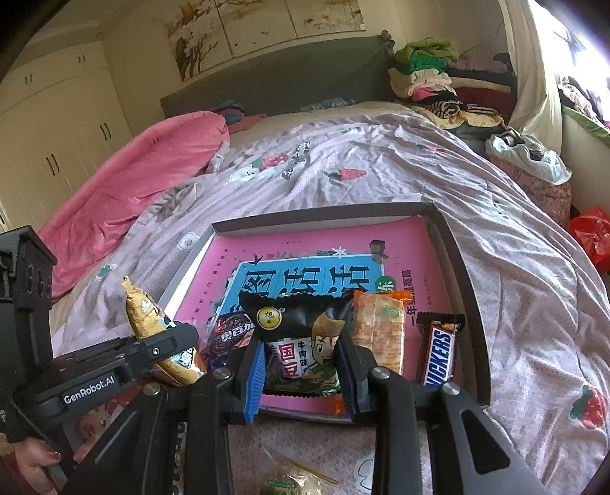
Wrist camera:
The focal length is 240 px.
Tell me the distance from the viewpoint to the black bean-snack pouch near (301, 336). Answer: approximately 9.8 cm
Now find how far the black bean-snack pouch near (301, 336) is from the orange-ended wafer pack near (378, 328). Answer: approximately 8.2 cm
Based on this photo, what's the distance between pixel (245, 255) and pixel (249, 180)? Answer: approximately 26.6 cm
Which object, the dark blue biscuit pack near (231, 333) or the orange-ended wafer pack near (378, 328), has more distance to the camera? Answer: the dark blue biscuit pack
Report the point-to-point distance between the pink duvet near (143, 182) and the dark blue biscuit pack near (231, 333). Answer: approximately 67.9 cm
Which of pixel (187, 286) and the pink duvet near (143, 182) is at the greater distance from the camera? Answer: the pink duvet near (143, 182)
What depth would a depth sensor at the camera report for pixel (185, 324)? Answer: approximately 15.3 cm
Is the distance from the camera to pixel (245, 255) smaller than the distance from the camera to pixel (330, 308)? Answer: no
